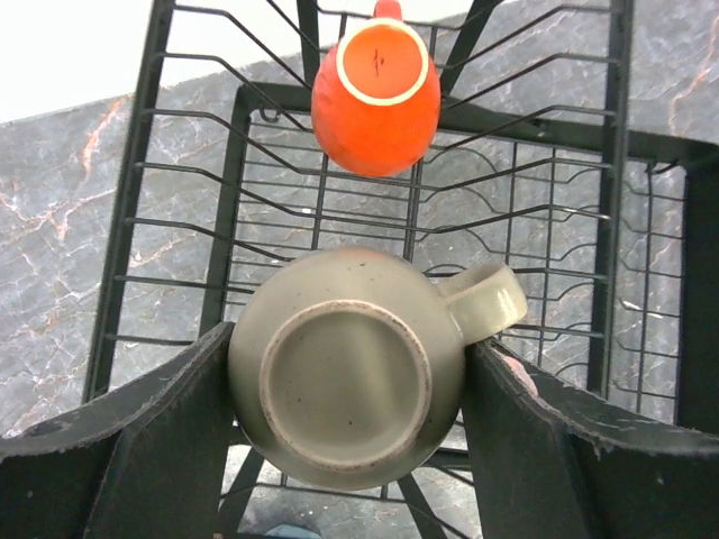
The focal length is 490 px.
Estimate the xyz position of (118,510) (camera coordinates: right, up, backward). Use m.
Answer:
(-0.034, -0.034, -0.068)

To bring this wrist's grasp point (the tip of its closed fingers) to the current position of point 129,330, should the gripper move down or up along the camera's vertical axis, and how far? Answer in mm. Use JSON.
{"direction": "down", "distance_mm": 35}

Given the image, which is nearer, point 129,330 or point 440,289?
point 440,289

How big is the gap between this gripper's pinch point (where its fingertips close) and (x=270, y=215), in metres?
0.31

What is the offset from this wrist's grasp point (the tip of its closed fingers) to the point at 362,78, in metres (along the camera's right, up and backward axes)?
(0.004, 0.097, -0.048)

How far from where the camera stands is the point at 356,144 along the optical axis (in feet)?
0.72

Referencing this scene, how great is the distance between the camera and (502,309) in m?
0.12

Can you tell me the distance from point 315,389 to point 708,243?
1.406ft

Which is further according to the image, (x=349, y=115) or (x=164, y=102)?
(x=164, y=102)

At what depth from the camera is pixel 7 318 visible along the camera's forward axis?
42.5 cm

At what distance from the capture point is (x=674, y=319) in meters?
0.43

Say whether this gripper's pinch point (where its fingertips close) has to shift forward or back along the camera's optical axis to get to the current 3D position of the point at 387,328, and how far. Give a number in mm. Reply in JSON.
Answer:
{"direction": "back", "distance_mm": 40}

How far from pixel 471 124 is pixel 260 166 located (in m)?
0.19

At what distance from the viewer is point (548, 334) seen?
1.446 feet

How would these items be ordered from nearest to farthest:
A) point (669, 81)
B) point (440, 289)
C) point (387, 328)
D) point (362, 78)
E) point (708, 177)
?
point (387, 328) < point (440, 289) < point (362, 78) < point (708, 177) < point (669, 81)

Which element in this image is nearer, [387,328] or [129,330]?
[387,328]

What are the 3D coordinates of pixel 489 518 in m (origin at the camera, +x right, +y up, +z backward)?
(0.030, -0.057, -0.110)

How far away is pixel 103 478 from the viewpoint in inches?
2.54

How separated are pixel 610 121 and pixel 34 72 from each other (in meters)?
0.49

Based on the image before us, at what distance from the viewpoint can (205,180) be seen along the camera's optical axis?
44.4cm

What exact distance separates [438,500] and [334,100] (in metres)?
0.36

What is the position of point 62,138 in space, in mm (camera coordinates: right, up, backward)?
(-274, 121, -443)

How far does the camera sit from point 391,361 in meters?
0.11

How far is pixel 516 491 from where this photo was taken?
0.09 meters

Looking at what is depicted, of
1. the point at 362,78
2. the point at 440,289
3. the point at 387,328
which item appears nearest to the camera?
the point at 387,328

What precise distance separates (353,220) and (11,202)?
31.1cm

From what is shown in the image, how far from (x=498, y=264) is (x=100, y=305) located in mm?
151
